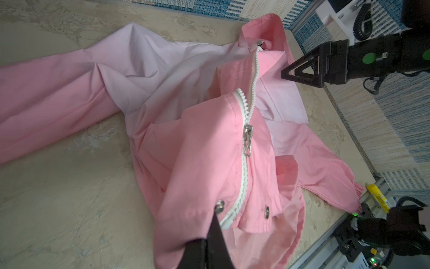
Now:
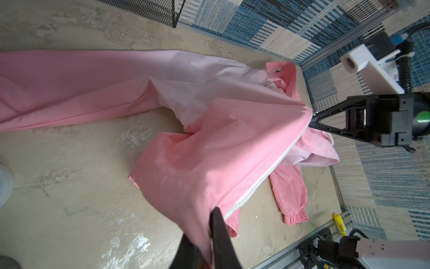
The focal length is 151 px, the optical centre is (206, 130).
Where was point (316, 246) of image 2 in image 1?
[355, 228]
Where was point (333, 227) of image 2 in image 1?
[370, 201]
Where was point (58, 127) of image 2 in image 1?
out of view
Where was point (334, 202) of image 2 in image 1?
[363, 171]
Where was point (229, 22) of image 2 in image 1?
out of view
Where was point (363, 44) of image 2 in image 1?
out of view
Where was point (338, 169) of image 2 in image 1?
[359, 132]
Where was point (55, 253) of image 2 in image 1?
out of view
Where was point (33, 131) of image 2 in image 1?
out of view
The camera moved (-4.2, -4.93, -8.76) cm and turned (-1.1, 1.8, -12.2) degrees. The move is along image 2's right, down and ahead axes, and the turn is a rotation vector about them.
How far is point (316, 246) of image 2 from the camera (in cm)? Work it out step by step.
In image 1: (355, 228)
Lens distortion: small, but non-square pixels can throw off triangulation
Estimated depth ~ 51.8 cm
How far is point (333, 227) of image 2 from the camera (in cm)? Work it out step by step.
In image 1: (370, 201)
Lens distortion: small, but non-square pixels can throw off triangulation
Estimated depth ~ 61.8 cm
